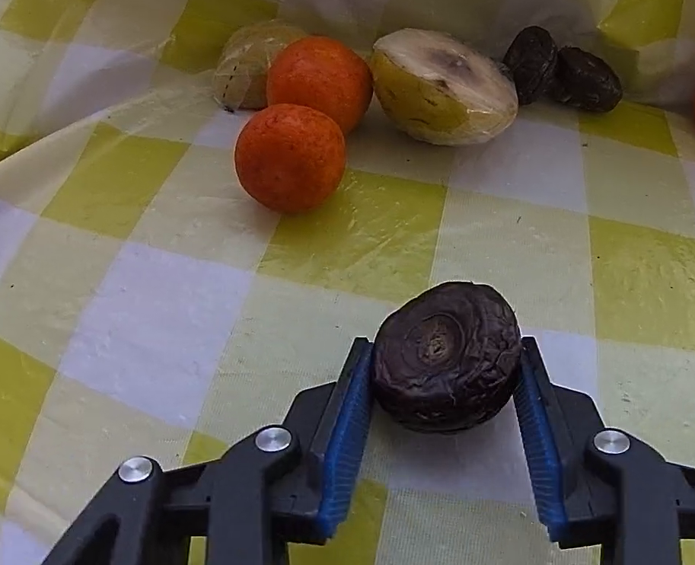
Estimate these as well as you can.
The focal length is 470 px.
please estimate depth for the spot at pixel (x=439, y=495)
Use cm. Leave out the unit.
11.6

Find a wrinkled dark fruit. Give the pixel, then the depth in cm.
(x=447, y=358), 11.0 cm

